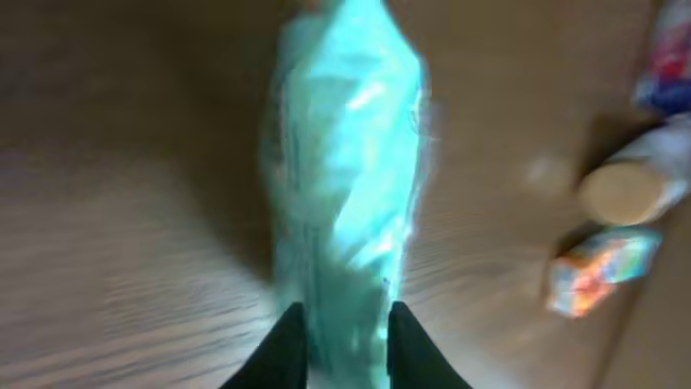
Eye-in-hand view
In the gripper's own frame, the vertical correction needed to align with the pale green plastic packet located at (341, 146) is 4.4 cm up.
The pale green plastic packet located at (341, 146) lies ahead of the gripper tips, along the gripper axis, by 1.7 cm.
